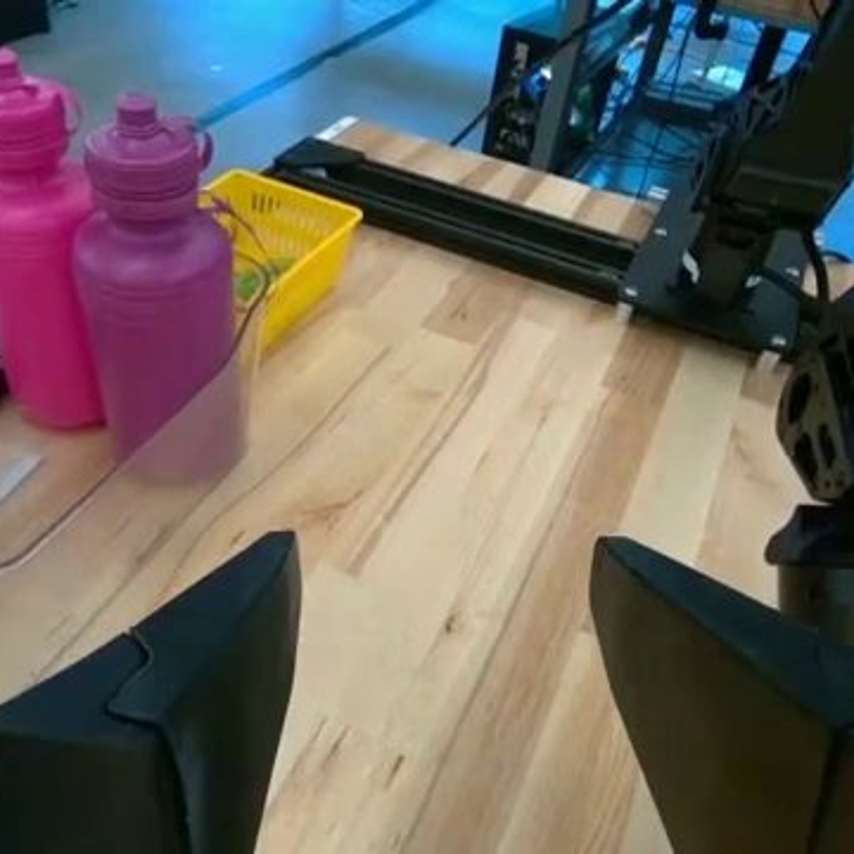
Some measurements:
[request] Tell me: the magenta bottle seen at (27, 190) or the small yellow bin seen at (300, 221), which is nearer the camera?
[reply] The magenta bottle is closer.
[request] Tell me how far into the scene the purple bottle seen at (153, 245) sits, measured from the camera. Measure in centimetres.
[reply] It's 33.4 centimetres away.
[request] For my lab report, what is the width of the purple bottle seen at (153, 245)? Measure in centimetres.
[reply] roughly 6.8 centimetres
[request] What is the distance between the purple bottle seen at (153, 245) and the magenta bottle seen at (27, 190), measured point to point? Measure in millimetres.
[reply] That's roughly 74 millimetres.
